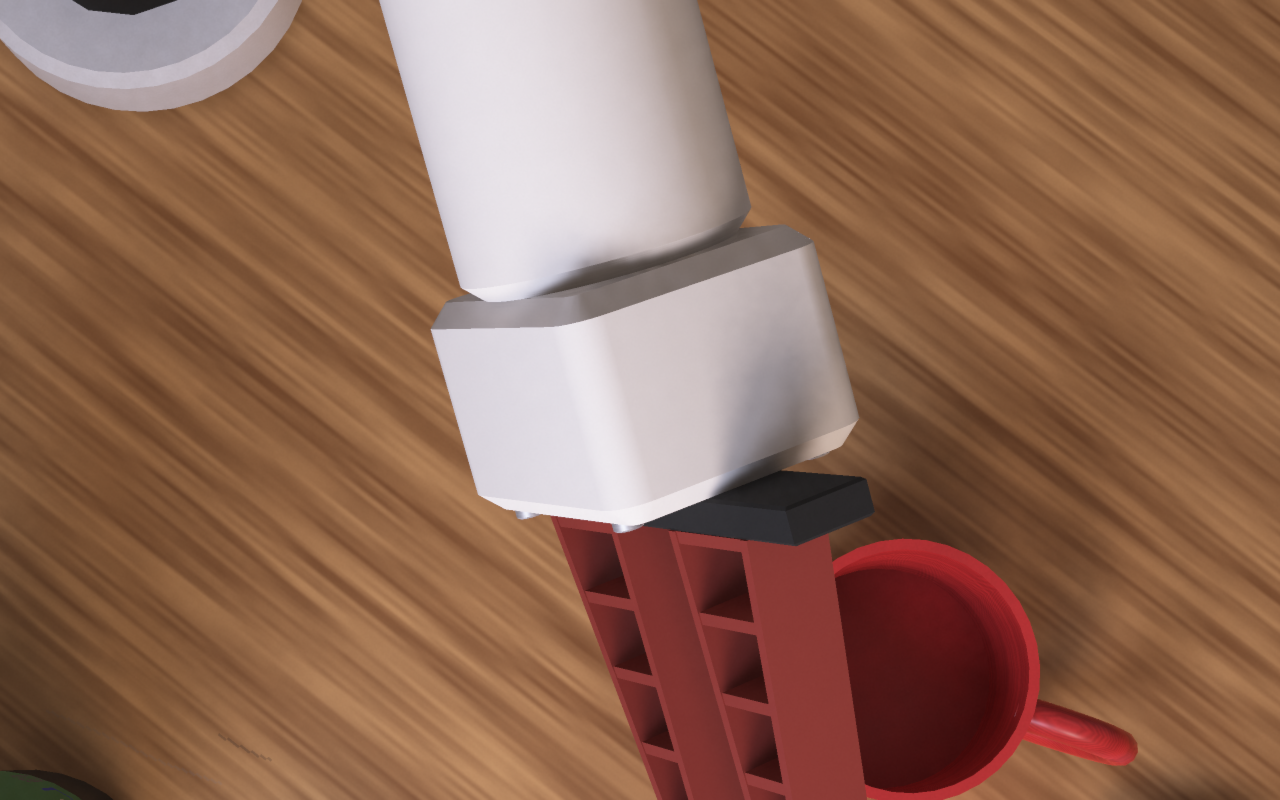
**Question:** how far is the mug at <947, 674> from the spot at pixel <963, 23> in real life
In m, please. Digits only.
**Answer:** 0.208

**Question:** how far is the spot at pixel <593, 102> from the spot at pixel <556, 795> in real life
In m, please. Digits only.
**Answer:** 0.425

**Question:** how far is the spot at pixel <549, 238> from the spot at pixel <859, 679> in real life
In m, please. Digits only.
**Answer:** 0.412

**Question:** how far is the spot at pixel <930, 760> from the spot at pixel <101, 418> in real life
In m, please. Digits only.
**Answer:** 0.279

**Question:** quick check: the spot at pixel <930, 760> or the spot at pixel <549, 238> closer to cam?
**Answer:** spot at pixel <549, 238>

